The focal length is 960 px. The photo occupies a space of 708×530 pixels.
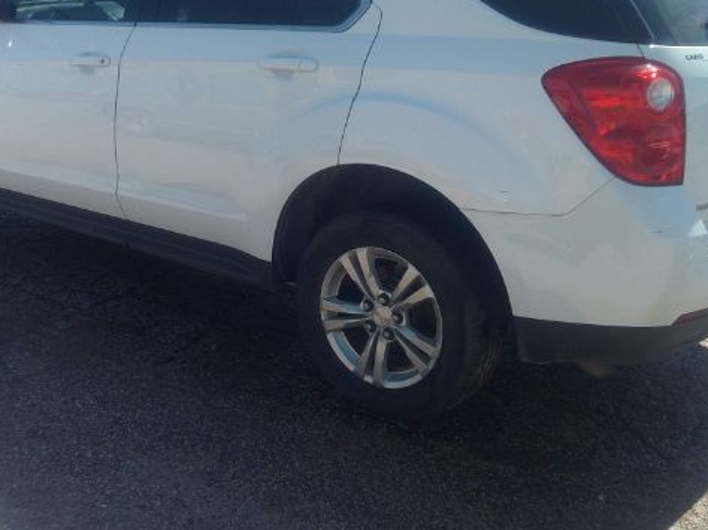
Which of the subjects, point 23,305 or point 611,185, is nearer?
point 611,185

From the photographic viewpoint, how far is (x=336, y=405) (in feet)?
12.8

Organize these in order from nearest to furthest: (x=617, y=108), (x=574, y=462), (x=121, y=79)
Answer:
1. (x=617, y=108)
2. (x=574, y=462)
3. (x=121, y=79)

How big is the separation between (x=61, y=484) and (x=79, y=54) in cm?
207

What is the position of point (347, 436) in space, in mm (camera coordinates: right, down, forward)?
(-28, 653, 3671)

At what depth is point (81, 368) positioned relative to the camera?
4.11 m

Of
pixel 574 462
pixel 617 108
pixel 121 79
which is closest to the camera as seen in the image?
pixel 617 108

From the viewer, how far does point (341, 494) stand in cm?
330

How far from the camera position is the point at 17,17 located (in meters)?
4.74

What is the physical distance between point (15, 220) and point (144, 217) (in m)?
2.18

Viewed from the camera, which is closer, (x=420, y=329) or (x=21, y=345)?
(x=420, y=329)

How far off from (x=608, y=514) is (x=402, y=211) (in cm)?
125

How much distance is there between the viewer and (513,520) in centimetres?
322

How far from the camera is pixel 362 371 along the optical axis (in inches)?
147

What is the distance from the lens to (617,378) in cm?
425

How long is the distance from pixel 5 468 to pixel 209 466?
0.73 meters

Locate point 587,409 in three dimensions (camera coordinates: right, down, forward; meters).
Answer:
(0.93, 0.58, 3.96)

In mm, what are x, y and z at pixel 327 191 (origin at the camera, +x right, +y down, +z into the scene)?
(-103, -282, 3704)

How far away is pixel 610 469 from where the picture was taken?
139 inches

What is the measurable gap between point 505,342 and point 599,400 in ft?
2.35

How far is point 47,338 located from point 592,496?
8.19 feet

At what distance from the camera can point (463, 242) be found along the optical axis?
344 centimetres

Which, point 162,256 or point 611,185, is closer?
point 611,185
